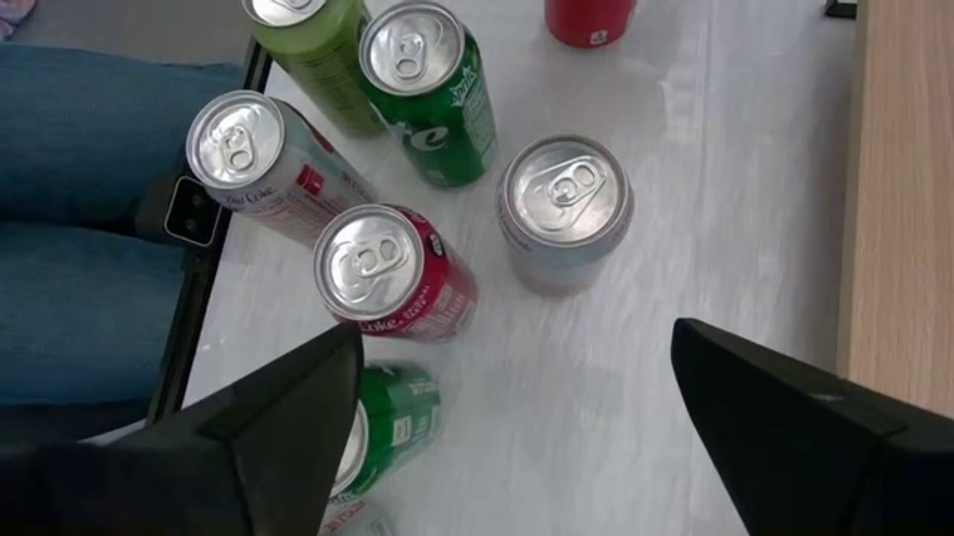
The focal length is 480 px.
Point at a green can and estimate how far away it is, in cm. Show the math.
Pixel: (422, 66)
Edge pixels: (375, 106), (484, 83)
Apparent size = √((484 - 375)² + (106 - 83)²) = 111 px
Actual size ≈ 6.0 cm
Distance = focal length × actual size / apparent size = 480 × 6.0 / 111 = 25.9 cm
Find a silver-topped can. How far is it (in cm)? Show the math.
Pixel: (564, 192)
Edge pixels: (504, 233), (633, 193)
Apparent size = √((633 - 504)² + (233 - 193)²) = 135 px
Actual size ≈ 6.0 cm
Distance = focal length × actual size / apparent size = 480 × 6.0 / 135 = 21.3 cm
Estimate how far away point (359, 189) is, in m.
0.32
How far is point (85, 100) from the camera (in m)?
0.47
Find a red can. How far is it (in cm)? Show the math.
Pixel: (392, 276)
Edge pixels: (390, 335), (403, 208)
Apparent size = √((403 - 390)² + (335 - 208)²) = 128 px
Actual size ≈ 6.0 cm
Distance = focal length × actual size / apparent size = 480 × 6.0 / 128 = 22.5 cm
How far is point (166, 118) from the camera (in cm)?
47.2
